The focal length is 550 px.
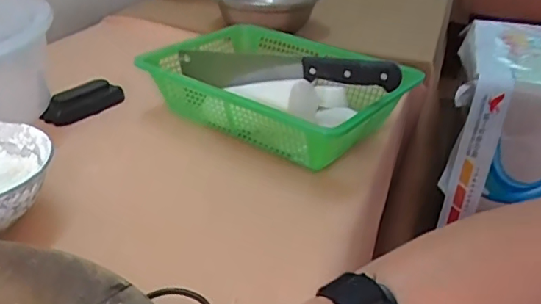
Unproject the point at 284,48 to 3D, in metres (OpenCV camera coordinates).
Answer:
(0.021, -0.149, 0.790)

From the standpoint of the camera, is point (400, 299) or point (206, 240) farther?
point (206, 240)

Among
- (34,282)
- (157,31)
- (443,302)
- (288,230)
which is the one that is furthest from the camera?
(157,31)

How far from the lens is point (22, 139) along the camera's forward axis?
1.742 feet

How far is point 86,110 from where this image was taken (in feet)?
2.319

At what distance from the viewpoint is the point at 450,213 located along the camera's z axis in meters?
0.834

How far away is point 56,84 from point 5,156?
65.9cm

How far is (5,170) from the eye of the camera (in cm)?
51.8

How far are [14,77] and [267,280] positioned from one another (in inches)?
14.90

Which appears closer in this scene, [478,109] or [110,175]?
[110,175]

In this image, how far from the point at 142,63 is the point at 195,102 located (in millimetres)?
82

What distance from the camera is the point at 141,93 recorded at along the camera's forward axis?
42.94 inches

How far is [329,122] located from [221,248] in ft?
0.696

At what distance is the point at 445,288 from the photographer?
0.872 feet

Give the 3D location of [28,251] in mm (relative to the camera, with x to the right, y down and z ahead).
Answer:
(-181, 74, 407)

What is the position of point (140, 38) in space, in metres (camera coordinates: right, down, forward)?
(-0.247, -0.216, 1.041)

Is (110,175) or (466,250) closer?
(466,250)

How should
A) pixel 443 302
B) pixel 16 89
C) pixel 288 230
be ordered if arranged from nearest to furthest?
pixel 443 302 < pixel 288 230 < pixel 16 89

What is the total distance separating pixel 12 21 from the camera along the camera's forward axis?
0.630 metres

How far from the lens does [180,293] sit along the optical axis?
0.410 metres

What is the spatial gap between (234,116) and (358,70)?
0.507ft

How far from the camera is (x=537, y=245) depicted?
0.268m

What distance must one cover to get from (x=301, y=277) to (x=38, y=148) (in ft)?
1.017
